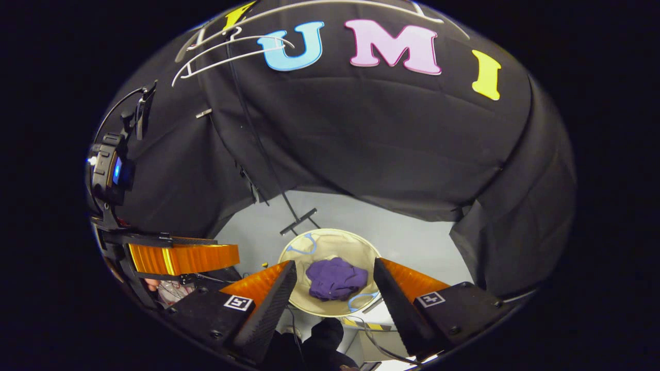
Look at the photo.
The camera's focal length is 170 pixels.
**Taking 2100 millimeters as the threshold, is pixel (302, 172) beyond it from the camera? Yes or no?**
no

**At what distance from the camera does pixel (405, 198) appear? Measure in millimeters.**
About 1002 millimeters.

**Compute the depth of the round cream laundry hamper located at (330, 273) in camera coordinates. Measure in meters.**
It's about 0.655 meters away.

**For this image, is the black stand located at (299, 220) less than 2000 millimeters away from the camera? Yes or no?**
yes

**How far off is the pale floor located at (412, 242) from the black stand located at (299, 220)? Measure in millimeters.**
745 millimeters or so.

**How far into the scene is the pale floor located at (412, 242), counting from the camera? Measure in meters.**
About 0.898 meters.

